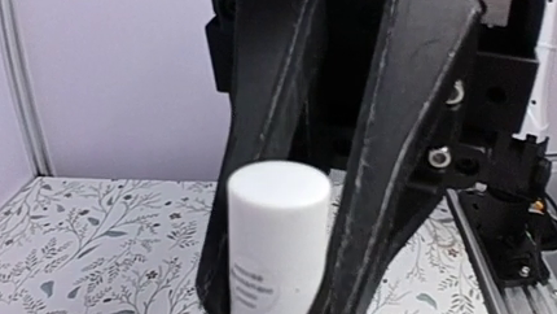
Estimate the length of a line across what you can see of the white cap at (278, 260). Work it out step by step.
Real size: about 1.5 cm
Edges: (229, 260), (325, 260)
Apparent size = 325 - 229 = 96 px
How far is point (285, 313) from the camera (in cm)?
6.7
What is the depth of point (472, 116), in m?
0.126
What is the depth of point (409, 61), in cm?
8.6
